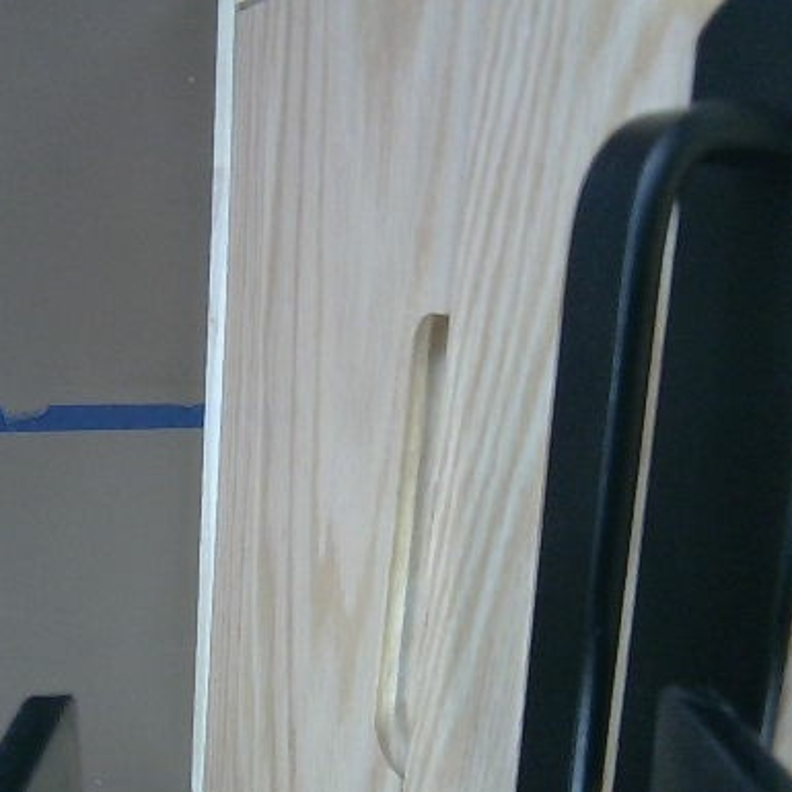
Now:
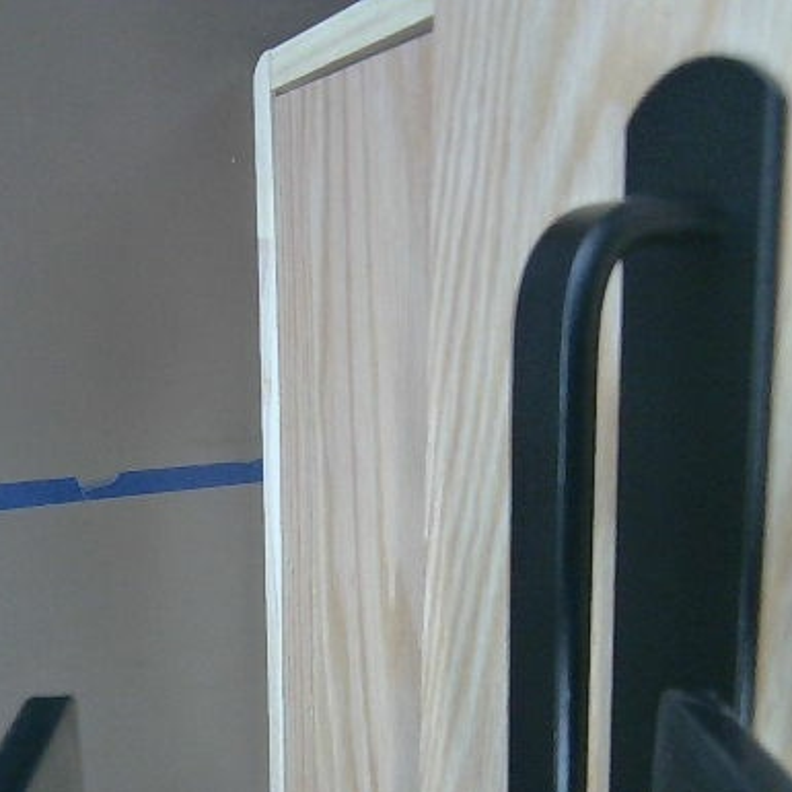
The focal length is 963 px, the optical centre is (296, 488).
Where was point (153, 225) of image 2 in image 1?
[99, 141]
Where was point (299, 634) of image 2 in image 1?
[229, 589]
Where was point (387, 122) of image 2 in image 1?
[349, 37]
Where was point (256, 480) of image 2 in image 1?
[194, 424]
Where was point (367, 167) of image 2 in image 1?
[325, 87]
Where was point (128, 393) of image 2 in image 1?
[63, 321]
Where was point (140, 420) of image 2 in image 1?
[75, 351]
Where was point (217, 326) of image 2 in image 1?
[163, 256]
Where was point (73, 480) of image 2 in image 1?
out of view
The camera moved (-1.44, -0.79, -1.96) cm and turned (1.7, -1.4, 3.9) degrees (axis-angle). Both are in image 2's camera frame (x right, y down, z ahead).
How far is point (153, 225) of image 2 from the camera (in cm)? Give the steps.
In image 1: (99, 141)
Lens distortion: small
With the camera's turn undone = (99, 141) rotated by (-1.7, 1.4, -3.9) degrees = (103, 188)
Shift in x = 103 − 153 = -50 px
Pixels from centre = 103 − 296 = -193 px
Depth = (focal length × move right − pixels from centre × move ahead) ÷ shift = (963 × (-1.44) − (-193) × (-1.96)) ÷ (-50) = (-1386.72 − 378.28) ÷ (-50) = -1765 ÷ (-50) = 35.3 cm
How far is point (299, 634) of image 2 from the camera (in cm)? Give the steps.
In image 1: (229, 589)
Lens distortion: small
With the camera's turn undone = (229, 589) rotated by (-1.7, 1.4, -3.9) degrees = (260, 621)
Shift in x = 260 − 299 = -39 px
Pixels from centre = 260 − 296 = -36 px
Depth = (focal length × move right − pixels from centre × move ahead) ÷ shift = (963 × (-1.44) − (-36) × (-1.96)) ÷ (-39) = (-1386.72 − 70.56) ÷ (-39) = -1457.28 ÷ (-39) = 37.4 cm
